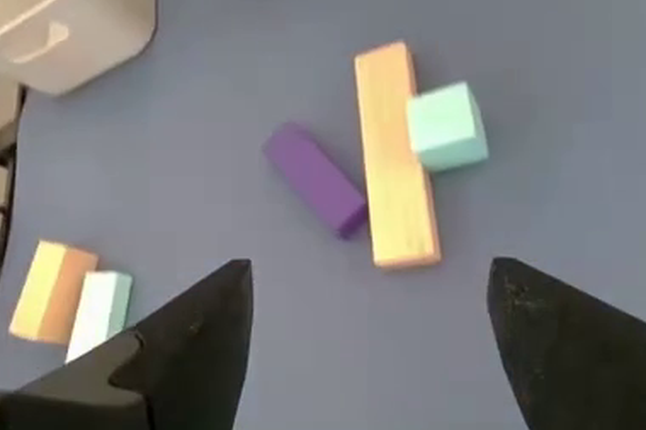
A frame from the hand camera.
If you scanned the image starting at its left edge, which would you reach last, the purple block at (317,182) or the mint cube at (447,128)?
=> the mint cube
To keep a tool well away from the mint cube at (447,128), on which side of the purple block at (317,182) should it wait, right or left in the image?
=> left
